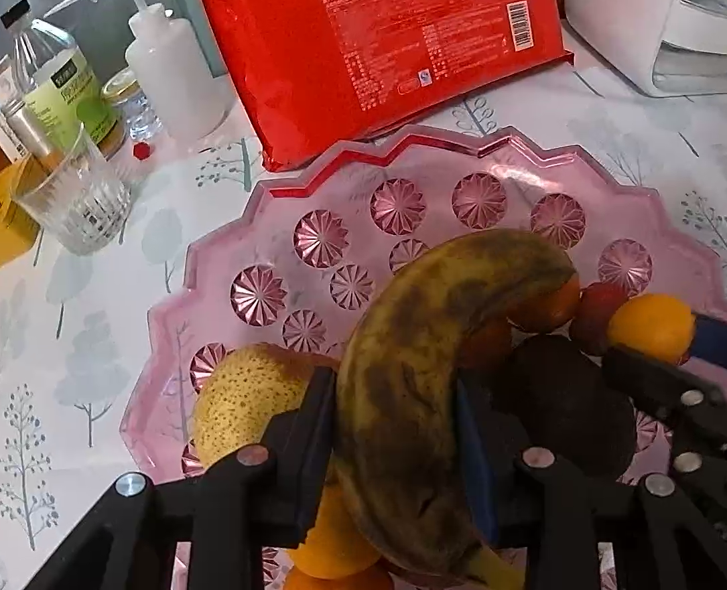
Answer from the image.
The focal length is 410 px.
The depth of the pink fruit plate near (323, 195) is 205mm.
For the squeeze bottle near (176, 68) versus the yellow pear near (247, 400), the deeper object is the squeeze bottle.
In camera coordinates, the dark avocado near (564, 411) has a depth of 142mm.
